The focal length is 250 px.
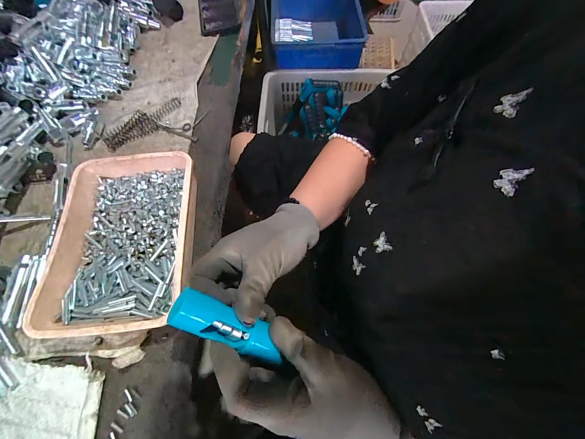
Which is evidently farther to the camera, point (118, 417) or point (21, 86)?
point (21, 86)

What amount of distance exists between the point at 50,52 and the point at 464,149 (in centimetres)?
58.7

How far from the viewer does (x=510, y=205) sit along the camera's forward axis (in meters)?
0.164

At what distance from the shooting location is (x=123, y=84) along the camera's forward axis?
1.354 feet

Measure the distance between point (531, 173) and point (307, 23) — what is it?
3.892ft

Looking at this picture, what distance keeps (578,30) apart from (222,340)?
31.0 centimetres

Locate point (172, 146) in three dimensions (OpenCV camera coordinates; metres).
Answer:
(-0.176, -0.107, 0.361)

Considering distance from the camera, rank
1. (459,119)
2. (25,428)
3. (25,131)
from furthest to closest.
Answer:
1. (25,131)
2. (25,428)
3. (459,119)

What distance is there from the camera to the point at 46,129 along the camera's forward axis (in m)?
0.358

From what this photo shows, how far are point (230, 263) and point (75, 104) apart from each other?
389 mm

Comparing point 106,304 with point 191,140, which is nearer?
point 106,304

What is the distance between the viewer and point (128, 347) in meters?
0.248

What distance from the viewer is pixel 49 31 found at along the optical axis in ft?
1.265

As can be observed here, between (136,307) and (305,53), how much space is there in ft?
2.763

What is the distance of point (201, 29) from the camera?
1.568 ft

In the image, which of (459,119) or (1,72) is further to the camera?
(1,72)

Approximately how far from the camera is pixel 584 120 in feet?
0.460

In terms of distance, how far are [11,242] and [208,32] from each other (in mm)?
469

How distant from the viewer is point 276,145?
500 mm

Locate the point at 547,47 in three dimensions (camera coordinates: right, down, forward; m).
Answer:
(0.160, -0.108, 0.155)

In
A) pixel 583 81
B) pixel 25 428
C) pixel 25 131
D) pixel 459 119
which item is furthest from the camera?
pixel 25 131

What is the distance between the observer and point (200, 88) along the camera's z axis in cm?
40.2

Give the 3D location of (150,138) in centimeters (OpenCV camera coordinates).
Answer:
(-21.3, -12.1, 36.9)
